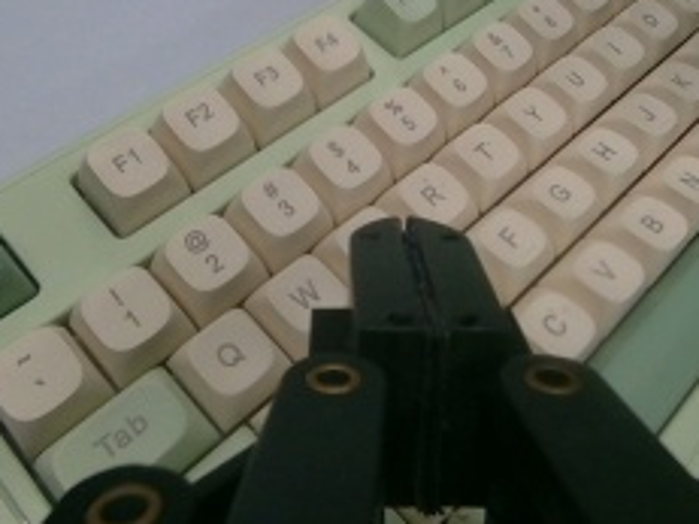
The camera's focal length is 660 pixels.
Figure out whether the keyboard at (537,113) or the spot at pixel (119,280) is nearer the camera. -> The spot at pixel (119,280)
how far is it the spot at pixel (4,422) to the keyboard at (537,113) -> 134 mm
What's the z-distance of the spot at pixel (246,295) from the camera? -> 133 mm
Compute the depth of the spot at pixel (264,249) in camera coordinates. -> 136 mm
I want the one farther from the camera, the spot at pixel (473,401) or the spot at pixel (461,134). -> The spot at pixel (461,134)
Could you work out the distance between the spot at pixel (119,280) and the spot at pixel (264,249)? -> 29 mm
